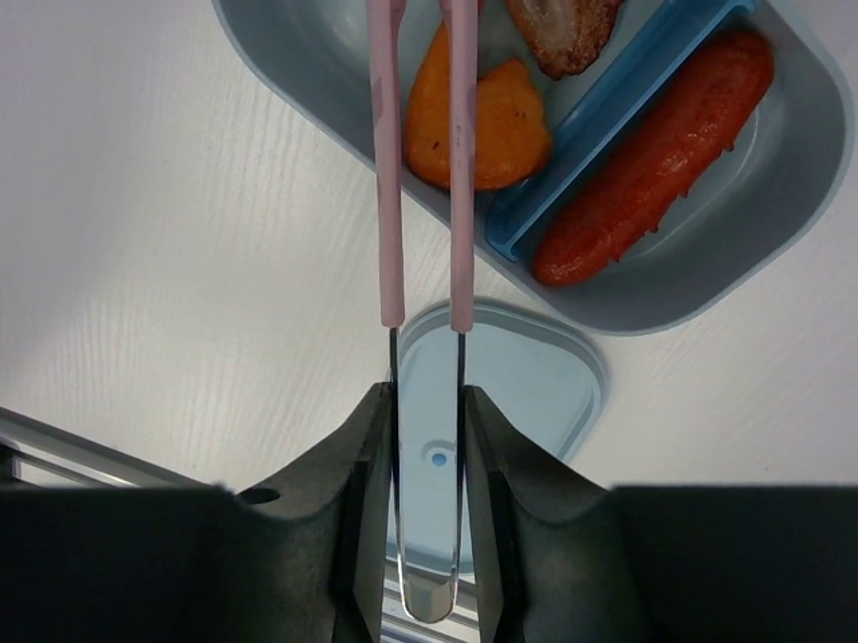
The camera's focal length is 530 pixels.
Sweeping across the picture rightward, which of the red sausage or the lid gets touched first?

the lid

Which way, right or left, should the view swing so the shot moves off the red sausage and onto the lid?

left

